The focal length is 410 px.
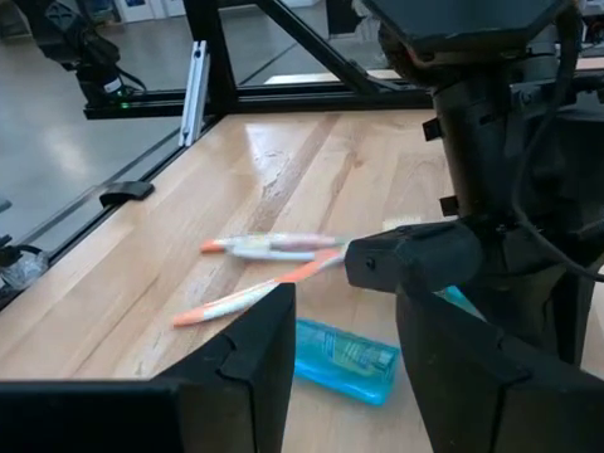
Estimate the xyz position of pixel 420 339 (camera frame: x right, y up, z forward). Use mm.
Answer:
(26, -24, 87)

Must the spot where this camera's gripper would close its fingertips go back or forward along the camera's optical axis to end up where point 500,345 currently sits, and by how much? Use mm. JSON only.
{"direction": "back", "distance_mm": 40}

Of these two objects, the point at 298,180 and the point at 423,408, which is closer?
the point at 423,408

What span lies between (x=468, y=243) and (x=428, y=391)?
3.65 inches

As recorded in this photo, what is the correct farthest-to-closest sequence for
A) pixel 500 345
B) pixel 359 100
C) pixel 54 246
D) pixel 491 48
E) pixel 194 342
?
pixel 359 100 → pixel 54 246 → pixel 194 342 → pixel 491 48 → pixel 500 345

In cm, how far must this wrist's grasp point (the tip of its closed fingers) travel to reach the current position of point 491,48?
8.7

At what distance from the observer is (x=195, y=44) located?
1.865ft

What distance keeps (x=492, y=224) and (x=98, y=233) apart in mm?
365

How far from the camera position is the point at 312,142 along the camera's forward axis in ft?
1.627

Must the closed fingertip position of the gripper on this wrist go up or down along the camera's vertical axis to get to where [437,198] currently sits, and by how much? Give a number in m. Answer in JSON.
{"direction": "up", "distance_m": 0.044}

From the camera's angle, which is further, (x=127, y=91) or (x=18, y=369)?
(x=127, y=91)

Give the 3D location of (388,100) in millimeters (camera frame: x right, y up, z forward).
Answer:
(115, 168, 537)

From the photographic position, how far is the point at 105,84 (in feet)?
2.237

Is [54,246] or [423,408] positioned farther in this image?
[54,246]

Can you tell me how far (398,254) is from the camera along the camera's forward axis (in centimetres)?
15.4

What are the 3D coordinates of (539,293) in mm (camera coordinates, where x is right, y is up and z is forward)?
(100, -28, 168)

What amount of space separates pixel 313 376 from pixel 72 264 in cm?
26.0

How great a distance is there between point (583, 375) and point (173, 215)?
1.274 ft

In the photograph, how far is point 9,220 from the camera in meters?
1.974

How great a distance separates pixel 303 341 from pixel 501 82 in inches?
6.40

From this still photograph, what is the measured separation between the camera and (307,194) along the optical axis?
40.1cm

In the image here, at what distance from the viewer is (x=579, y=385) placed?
55mm

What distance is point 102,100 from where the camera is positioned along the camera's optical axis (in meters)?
0.696

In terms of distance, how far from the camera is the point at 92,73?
2.183 feet

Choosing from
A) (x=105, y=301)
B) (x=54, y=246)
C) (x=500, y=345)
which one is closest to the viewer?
(x=500, y=345)

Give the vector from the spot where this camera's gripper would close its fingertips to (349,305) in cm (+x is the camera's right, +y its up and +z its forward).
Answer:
(2.0, -3.4, 16.5)

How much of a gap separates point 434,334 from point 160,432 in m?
0.059
